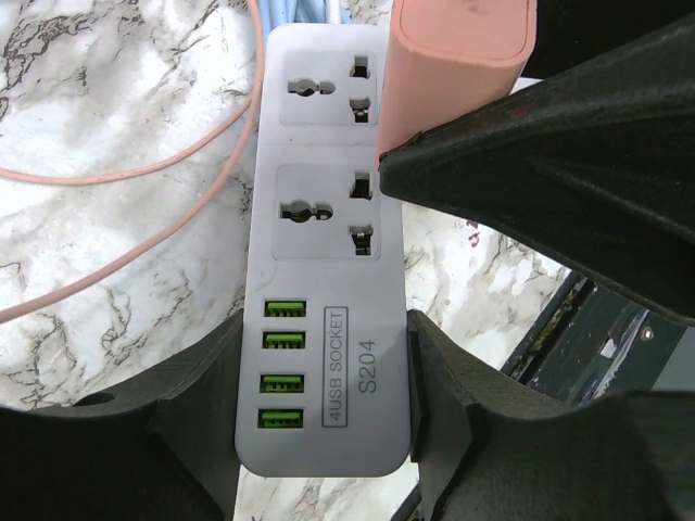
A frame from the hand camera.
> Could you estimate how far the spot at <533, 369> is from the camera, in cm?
31.4 centimetres
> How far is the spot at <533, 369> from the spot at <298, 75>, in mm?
267 millimetres
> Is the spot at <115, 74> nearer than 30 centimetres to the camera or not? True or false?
true
